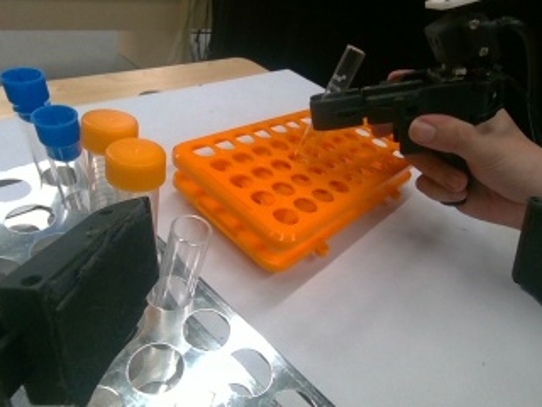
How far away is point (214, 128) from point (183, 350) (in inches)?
12.44

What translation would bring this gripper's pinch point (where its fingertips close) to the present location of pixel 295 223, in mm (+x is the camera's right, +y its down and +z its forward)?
(0, 12, 146)

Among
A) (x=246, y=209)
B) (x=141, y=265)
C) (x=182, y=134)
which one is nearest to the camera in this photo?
(x=141, y=265)

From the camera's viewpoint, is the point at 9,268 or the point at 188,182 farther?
the point at 188,182

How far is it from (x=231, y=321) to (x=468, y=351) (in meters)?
0.200

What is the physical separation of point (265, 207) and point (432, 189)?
0.499ft

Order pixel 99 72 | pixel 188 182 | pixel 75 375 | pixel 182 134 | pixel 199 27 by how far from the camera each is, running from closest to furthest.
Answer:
pixel 75 375 < pixel 188 182 < pixel 182 134 < pixel 199 27 < pixel 99 72

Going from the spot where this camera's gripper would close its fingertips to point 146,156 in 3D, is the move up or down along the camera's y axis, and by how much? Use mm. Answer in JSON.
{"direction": "up", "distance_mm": 19}

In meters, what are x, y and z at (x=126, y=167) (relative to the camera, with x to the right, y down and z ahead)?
(-0.049, -0.012, 0.129)

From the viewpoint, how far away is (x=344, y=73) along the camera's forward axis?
0.914 feet

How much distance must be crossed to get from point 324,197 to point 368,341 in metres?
0.110

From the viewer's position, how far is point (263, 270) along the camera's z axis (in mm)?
277

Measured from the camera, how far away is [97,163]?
151mm

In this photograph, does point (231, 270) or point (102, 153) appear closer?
point (102, 153)

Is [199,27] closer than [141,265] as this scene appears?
No

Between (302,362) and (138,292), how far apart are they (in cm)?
16.9

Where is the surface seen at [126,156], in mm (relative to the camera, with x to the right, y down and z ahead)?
(-50, -16, 132)

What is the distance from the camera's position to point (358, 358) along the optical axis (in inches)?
9.28

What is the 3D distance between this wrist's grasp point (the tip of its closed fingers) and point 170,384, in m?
0.082

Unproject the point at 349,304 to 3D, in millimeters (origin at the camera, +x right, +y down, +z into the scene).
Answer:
(58, 75, 269)

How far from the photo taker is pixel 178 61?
1809mm

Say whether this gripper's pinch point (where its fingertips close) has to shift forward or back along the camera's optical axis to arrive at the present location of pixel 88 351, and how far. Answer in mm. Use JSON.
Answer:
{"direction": "back", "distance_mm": 43}

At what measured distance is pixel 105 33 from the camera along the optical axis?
212.0cm

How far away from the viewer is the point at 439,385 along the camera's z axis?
23.2 centimetres

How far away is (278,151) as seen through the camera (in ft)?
1.046

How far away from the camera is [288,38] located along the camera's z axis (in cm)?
136.4

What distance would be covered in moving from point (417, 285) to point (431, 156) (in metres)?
0.108
